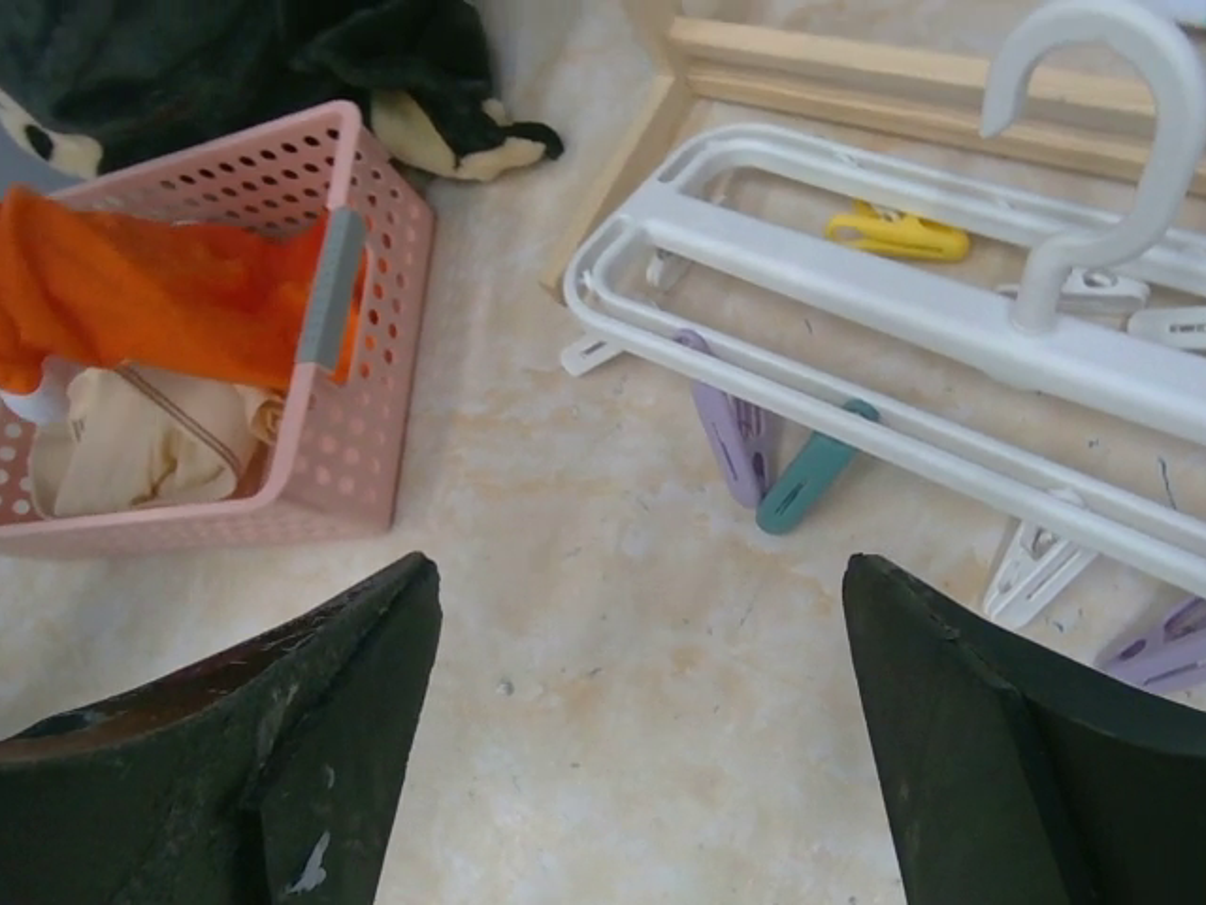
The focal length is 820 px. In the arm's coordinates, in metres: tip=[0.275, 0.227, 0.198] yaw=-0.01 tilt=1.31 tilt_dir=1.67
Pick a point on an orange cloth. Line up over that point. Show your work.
Orange cloth: pixel (25, 278)
Where the gripper would land: (832, 698)
Offset right in the image ≈ -0.238 m
Offset up in the image ≈ 0.131 m
Image right, in the arm's axes = (cos(yaw), sin(yaw)) = (cos(-0.01), sin(-0.01)) = (1.000, -0.010)
Image up, in the arm's axes = (-sin(yaw), cos(yaw)) = (0.010, 1.000)
Move = offset right * image right + offset up * image up = -0.238 * (1.000, -0.010) + 0.131 * (0.010, 1.000) = (-0.237, 0.133) m
Goal = tip + move = (0.275, 0.227) + (-0.237, 0.133) = (0.038, 0.360) m
Length of the move = sqrt((-0.237)^2 + 0.133^2) = 0.272 m
Lined up already (within 0.02 m)? 0.272 >= 0.02, so no
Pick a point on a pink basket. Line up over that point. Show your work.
Pink basket: pixel (298, 168)
Where the gripper would land: (832, 698)
Offset right in the image ≈ -0.251 m
Offset up in the image ≈ 0.280 m
Image right, in the arm's axes = (cos(yaw), sin(yaw)) = (cos(-0.01), sin(-0.01)) = (1.000, -0.010)
Image up, in the arm's axes = (-sin(yaw), cos(yaw)) = (0.010, 1.000)
Move = offset right * image right + offset up * image up = -0.251 * (1.000, -0.010) + 0.280 * (0.010, 1.000) = (-0.248, 0.283) m
Goal = tip + move = (0.275, 0.227) + (-0.248, 0.283) = (0.027, 0.510) m
Length of the move = sqrt((-0.248)^2 + 0.283^2) = 0.376 m
Lined up already (within 0.02 m)? 0.376 >= 0.02, so no
